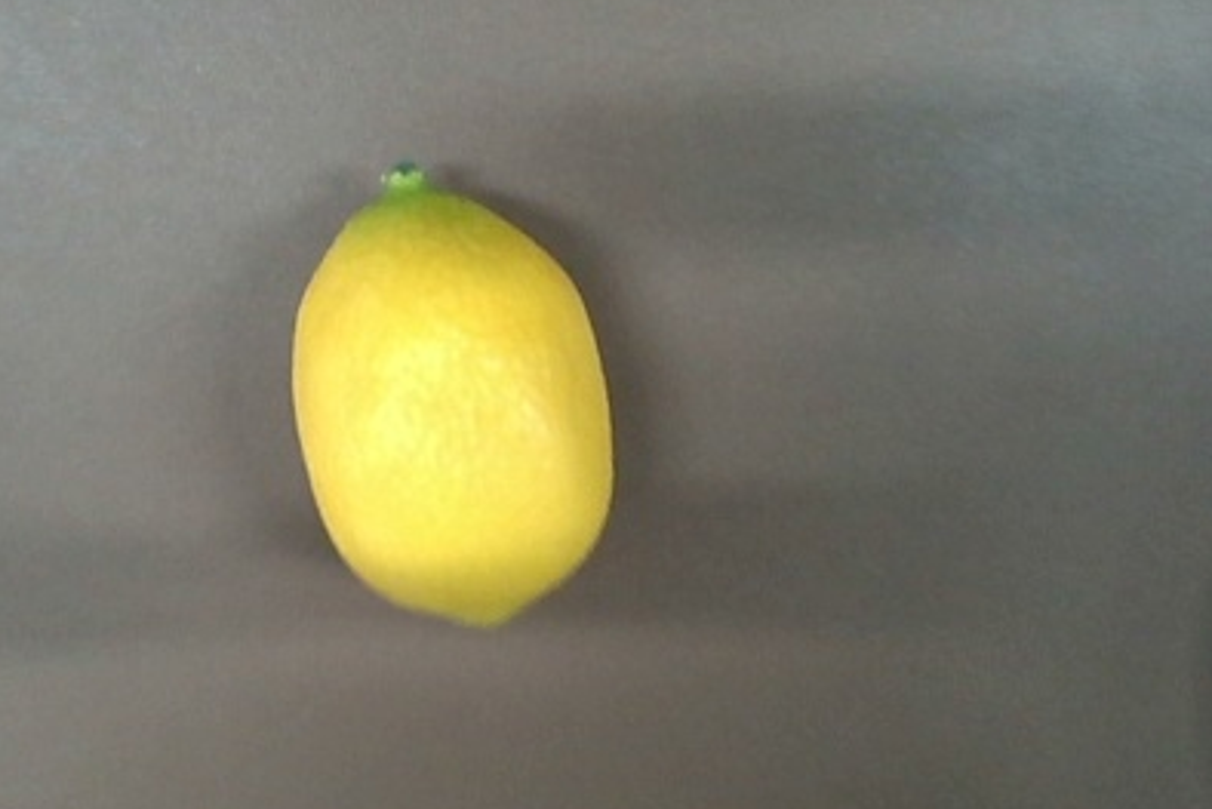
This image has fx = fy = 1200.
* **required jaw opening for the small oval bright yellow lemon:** 5.9 cm
